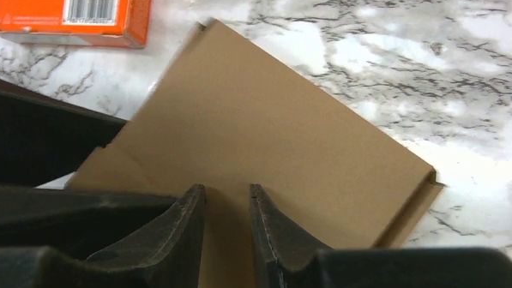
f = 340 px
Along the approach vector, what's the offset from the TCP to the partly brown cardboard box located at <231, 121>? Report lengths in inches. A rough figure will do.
1 in forward.
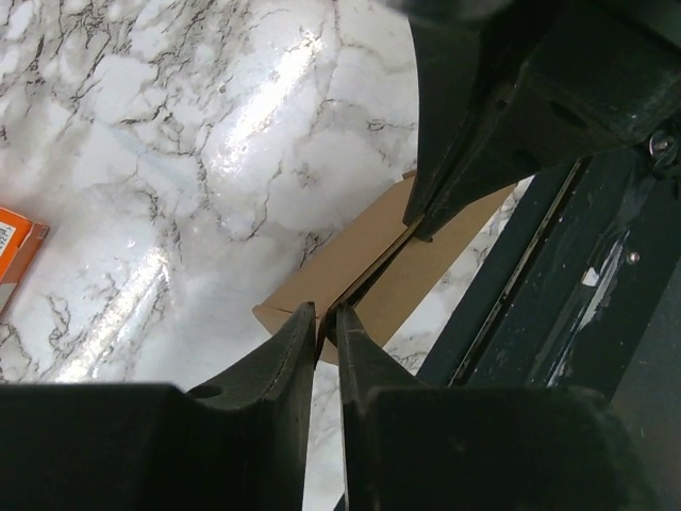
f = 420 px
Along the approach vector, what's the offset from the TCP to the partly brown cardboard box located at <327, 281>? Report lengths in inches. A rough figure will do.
1 in forward.
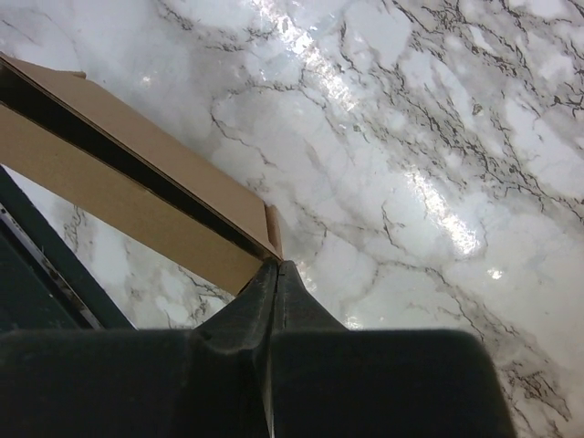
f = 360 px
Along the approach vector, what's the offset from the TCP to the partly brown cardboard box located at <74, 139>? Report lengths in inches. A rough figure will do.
1 in forward.
